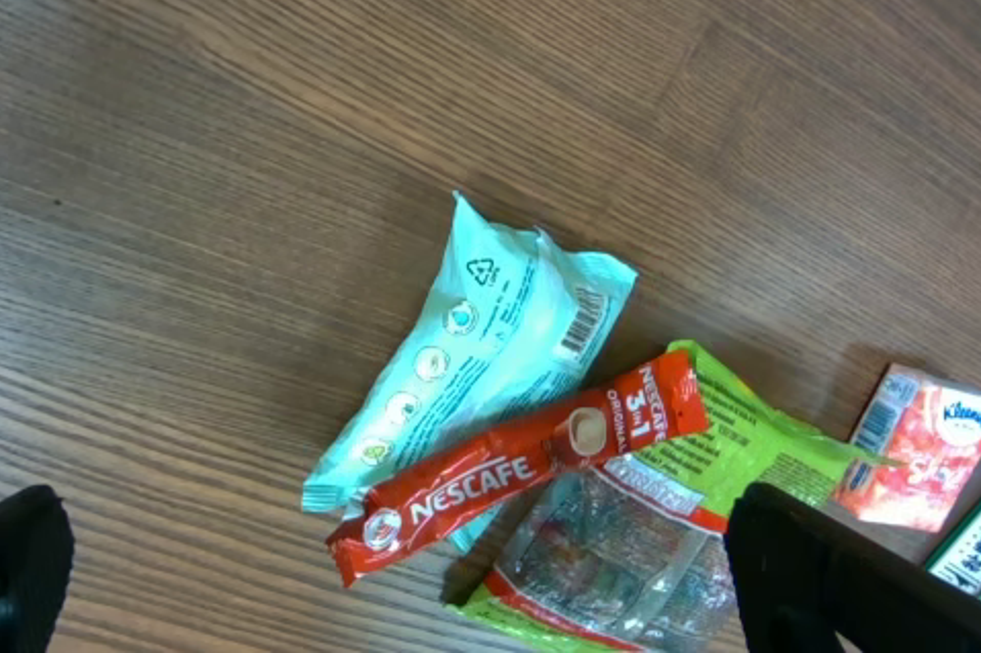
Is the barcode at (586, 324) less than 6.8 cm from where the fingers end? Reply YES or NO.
NO

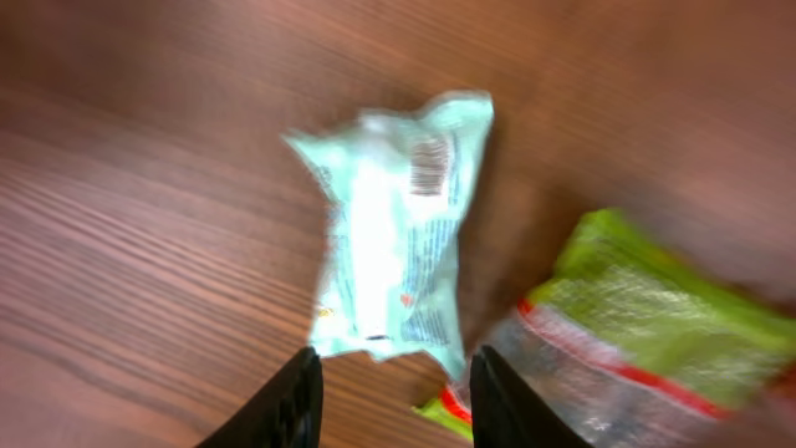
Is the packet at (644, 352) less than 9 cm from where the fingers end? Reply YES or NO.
NO

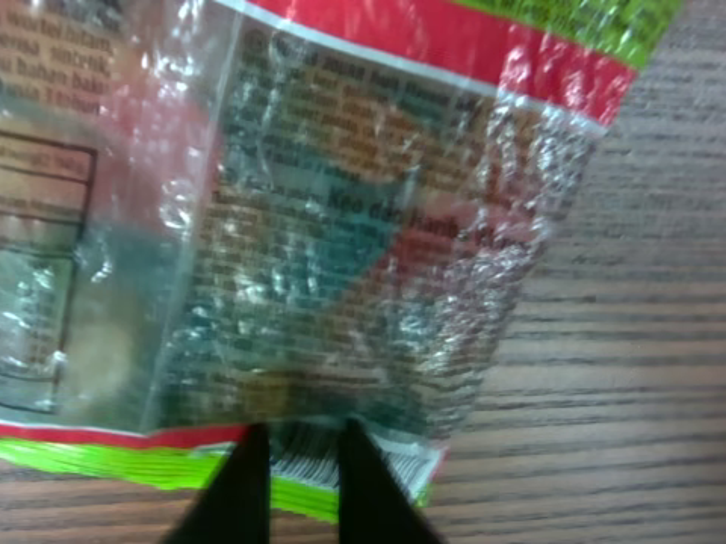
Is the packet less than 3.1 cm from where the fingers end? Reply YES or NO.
NO

